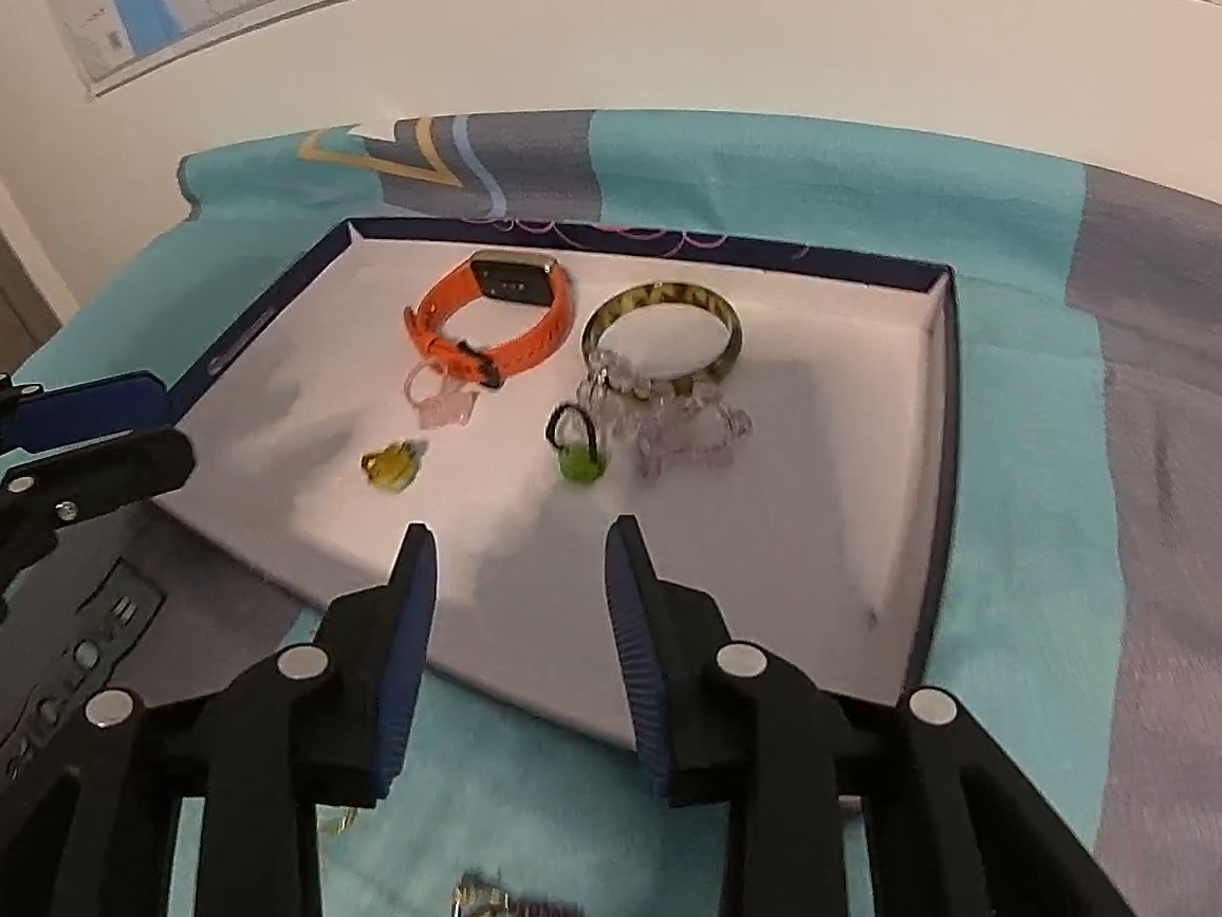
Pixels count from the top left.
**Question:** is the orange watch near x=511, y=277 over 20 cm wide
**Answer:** No.

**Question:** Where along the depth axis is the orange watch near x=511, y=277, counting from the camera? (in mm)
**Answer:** 279

